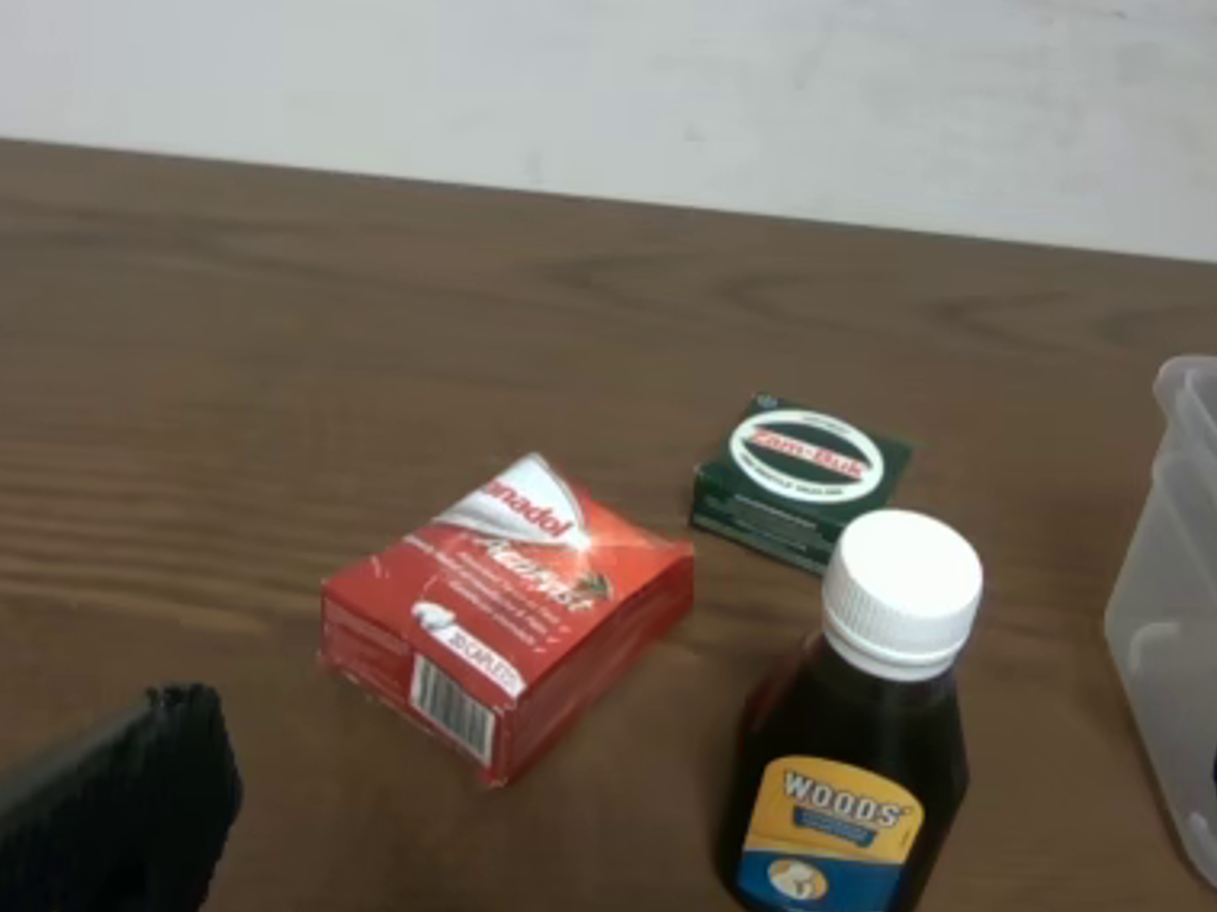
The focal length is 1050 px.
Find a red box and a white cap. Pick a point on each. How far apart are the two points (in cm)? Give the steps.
Red box: pixel (489, 621), depth ≈ 28.1 cm
White cap: pixel (903, 579), depth ≈ 20.4 cm
Gap across the image ≈ 10.0 cm
Depth gap = 28.1 − 20.4 = 7.7 cm
Distance = √(gap across the image² + depth gap²) = √(10.0² + 7.7²) = 12.6 cm
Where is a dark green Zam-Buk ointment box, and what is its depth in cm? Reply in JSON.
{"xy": [804, 473], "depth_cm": 37.0}
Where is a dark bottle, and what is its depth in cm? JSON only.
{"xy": [846, 781], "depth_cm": 22.1}
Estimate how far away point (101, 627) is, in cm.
30.8
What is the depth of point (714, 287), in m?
0.54
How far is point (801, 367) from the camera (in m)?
0.48
